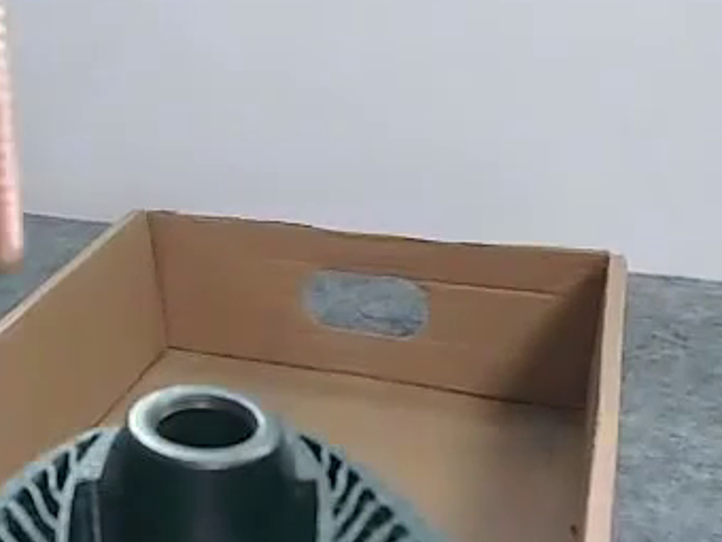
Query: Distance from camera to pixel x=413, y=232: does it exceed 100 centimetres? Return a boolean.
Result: false
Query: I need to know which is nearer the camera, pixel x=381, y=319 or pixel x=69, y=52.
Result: pixel x=381, y=319
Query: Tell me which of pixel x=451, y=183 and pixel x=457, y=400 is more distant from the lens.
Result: pixel x=451, y=183
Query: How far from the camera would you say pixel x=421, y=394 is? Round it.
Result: 38 centimetres
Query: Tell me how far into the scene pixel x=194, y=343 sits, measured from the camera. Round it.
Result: 41 centimetres
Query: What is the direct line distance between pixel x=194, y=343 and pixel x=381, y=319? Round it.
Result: 8 centimetres
